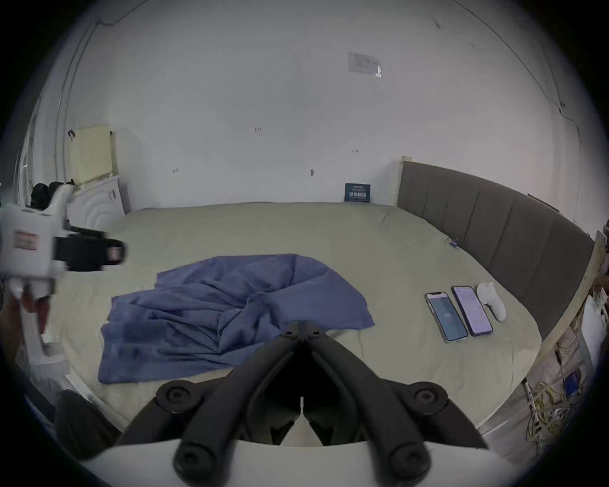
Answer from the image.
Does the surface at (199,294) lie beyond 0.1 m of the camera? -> yes
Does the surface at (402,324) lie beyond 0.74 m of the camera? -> no
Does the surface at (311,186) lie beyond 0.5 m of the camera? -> yes
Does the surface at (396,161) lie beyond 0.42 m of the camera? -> yes
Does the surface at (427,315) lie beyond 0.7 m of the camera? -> no
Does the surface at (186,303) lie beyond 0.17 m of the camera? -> yes
